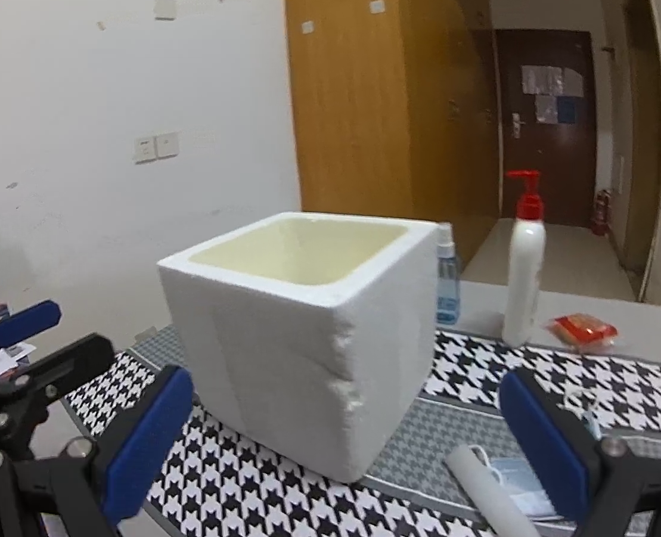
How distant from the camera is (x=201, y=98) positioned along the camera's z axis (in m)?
1.22

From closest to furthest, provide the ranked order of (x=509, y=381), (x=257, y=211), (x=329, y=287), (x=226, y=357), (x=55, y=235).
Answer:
(x=509, y=381), (x=329, y=287), (x=226, y=357), (x=55, y=235), (x=257, y=211)

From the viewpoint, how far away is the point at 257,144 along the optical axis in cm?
150.5

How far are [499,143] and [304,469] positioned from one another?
3.84 m

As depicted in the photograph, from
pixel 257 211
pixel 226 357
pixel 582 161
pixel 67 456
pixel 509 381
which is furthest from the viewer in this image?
pixel 582 161

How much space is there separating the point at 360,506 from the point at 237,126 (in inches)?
57.24

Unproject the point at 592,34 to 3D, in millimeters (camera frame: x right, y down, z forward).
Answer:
(2544, -2309, 2324)

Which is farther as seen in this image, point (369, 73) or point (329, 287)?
point (369, 73)

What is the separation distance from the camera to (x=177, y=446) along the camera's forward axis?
0.29 m

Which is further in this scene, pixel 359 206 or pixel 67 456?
pixel 359 206

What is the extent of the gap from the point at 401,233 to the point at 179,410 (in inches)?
10.16

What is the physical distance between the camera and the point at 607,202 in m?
2.73

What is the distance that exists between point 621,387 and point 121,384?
0.57m

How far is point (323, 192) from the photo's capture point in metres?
1.72

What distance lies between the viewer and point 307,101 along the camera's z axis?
158.5 cm

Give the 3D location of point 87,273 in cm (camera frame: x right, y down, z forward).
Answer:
(-77.3, 1.9, 97.7)

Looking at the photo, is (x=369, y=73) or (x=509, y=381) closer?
(x=509, y=381)

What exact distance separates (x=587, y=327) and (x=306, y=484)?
0.35 meters

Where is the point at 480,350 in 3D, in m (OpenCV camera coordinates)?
(0.173, 0.095, 0.391)

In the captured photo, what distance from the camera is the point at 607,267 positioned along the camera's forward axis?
85.96 inches

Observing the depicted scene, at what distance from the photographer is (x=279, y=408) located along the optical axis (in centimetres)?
24.8

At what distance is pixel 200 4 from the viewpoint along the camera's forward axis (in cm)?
108.8

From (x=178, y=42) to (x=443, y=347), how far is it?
52.52 inches
